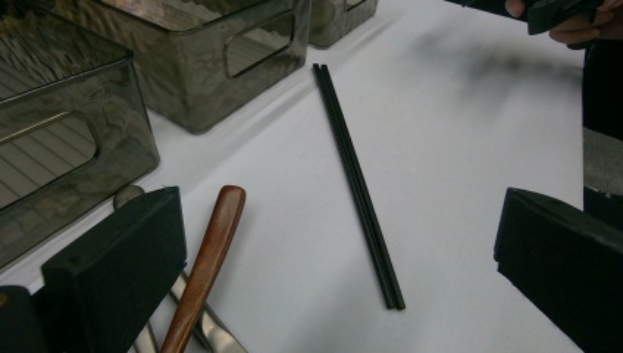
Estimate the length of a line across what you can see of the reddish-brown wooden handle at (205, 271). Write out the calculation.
Physical size ≈ 1.2 cm
Endpoints: (193, 267), (216, 275)
Size in the image = √((216 − 193)² + (275 − 267)²) = 24 px
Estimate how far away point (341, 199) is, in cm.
20.8
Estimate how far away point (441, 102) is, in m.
0.301
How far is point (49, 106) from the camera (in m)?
0.138
